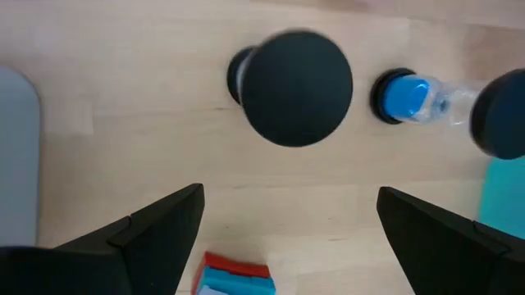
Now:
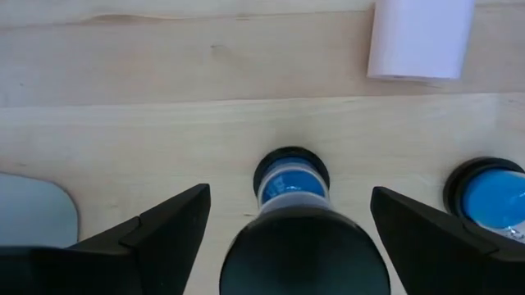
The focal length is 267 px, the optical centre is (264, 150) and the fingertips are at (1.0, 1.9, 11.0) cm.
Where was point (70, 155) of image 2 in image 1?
[31, 38]
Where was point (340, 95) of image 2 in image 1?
[300, 5]
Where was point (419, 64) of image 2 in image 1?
out of view
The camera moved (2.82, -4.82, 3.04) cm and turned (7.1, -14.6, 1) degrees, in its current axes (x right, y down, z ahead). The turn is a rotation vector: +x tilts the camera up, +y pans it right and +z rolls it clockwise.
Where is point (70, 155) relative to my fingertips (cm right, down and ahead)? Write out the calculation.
In image 1: (31, 38)
Lens distortion: small
With the camera's turn undone = (31, 38) rotated by (-7.1, 14.6, -1) degrees = (135, 92)
Shift in x = 135 − 70 = 65 px
Pixels from centre = 135 − 264 = -129 px
Depth = (focal length × move right − pixels from centre × move ahead) ÷ shift = (267 × 2.82 − (-129) × 3.04) ÷ 65 = (752.94 − (-392.16)) ÷ 65 = 1145.1 ÷ 65 = 17.6 cm
Right of the camera ≈ -13.1 cm
Down from the camera ≈ 0.3 cm
From the fingertips = (right, down, depth) − fingertips = (-13.1, 0.3, 17.6) − (1.0, 1.9, 11.0) = (-14.1, -1.6, 6.6) cm
If I closed now, would that point be between the fingertips? no
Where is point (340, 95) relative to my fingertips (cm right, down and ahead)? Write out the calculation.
In image 1: (300, 5)
Lens distortion: small
With the camera's turn undone = (300, 5) rotated by (-7.1, 14.6, -1) degrees = (367, 36)
Shift in y = 36 − 95 = -59 px
Pixels from centre = 36 − 150 = -114 px
Depth = (focal length × move down − pixels from centre × move ahead) ÷ shift = (267 × (-4.82) − (-114) × 3.04) ÷ (-59) = (-1286.94 − (-346.56)) ÷ (-59) = -940.38 ÷ (-59) = 15.9 cm
Right of the camera = (x − centre x) × depth ÷ focal length = (340 − 264) × 15.9 ÷ 267 = 4.5 cm
Down from the camera = (y − centre y) × depth ÷ focal length = (95 − 150) × 15.9 ÷ 267 = -3.3 cm
From the fingertips = (right, down, depth) − fingertips = (4.5, -3.3, 15.9) − (1.0, 1.9, 11.0) = (3.5, -5.2, 4.9) cm
If I closed now, would that point be between the fingertips? no
